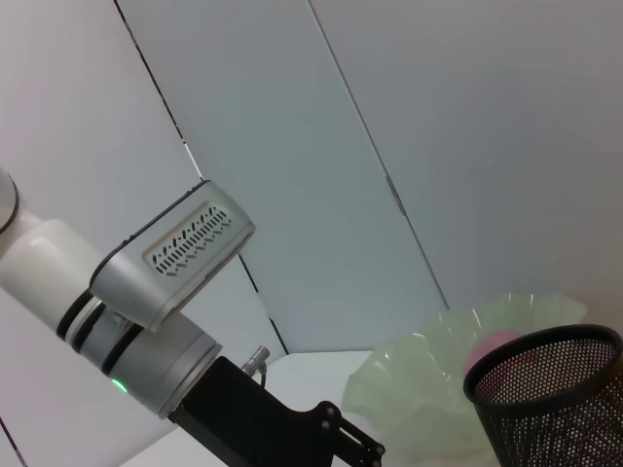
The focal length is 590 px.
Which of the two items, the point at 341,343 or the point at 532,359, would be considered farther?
the point at 341,343

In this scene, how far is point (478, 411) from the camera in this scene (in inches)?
11.47

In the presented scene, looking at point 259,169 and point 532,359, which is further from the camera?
point 259,169

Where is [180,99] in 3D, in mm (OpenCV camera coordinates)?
(-203, -200, 876)

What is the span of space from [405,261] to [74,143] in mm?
506

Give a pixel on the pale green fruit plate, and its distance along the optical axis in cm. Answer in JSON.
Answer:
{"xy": [428, 388], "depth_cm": 55.6}

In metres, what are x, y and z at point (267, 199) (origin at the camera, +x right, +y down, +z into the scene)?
(-0.071, -0.049, 0.816)

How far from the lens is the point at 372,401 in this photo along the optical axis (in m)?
0.527

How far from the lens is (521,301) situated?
1.793 ft

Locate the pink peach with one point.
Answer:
(485,346)

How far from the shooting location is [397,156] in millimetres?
597

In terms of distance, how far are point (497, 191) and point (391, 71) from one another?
149mm

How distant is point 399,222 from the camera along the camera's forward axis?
25.06 inches

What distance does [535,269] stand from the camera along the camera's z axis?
1.750ft

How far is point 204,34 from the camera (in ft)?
2.495

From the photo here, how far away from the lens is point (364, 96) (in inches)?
23.45

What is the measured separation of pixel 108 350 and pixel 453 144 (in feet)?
1.143

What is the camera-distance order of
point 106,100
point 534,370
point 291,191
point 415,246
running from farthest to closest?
point 106,100
point 291,191
point 415,246
point 534,370

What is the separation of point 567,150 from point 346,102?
0.238 meters
